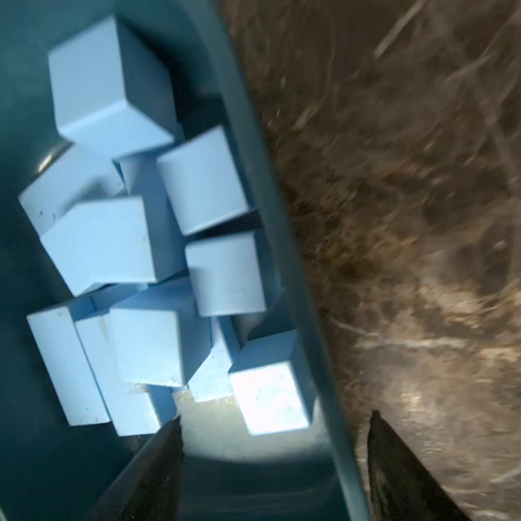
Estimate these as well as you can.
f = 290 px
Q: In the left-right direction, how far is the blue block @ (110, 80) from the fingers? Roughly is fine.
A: Left by 5 cm.
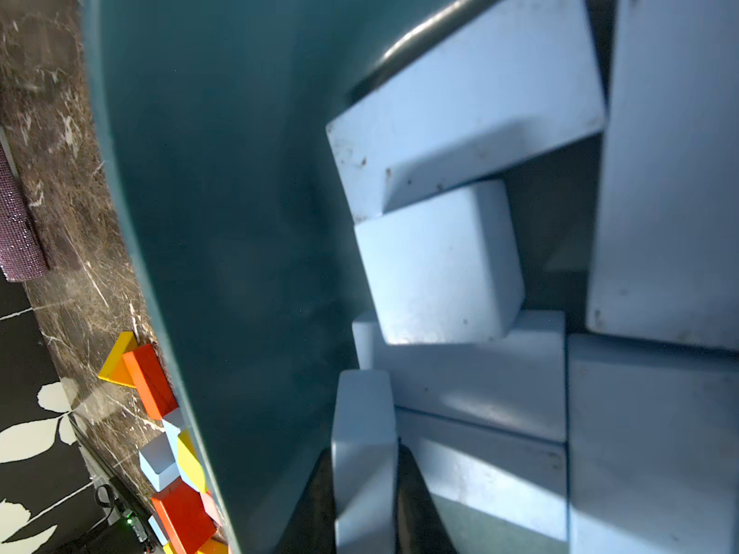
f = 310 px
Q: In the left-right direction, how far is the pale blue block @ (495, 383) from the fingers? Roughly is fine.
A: Right by 4 cm.
